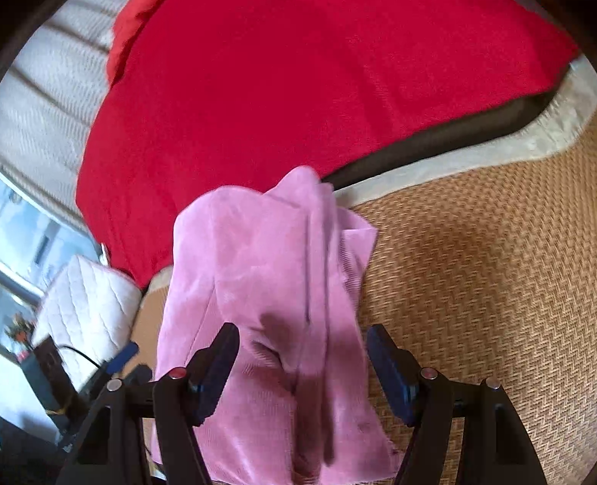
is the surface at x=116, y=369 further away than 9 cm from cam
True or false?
True
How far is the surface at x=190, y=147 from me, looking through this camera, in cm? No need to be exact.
Around 35 cm
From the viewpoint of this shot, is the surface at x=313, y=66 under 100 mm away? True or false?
False
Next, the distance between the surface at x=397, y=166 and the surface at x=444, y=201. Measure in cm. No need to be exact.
Around 9 cm
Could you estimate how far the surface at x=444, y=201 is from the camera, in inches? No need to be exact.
Around 7 in
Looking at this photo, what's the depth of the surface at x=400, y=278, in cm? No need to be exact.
Around 18 cm
